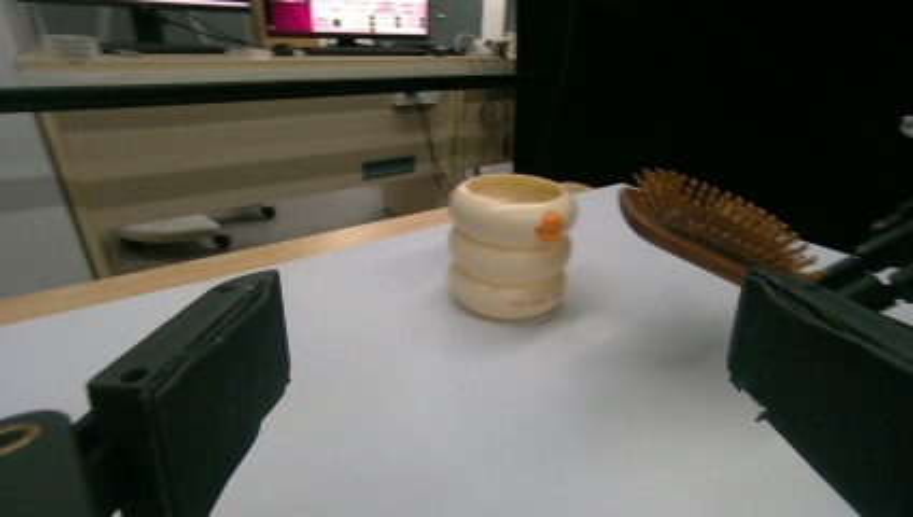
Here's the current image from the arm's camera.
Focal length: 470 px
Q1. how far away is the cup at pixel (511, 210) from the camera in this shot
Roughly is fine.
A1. 34 cm or so.

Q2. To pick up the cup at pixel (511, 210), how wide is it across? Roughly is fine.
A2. Around 9 cm across.

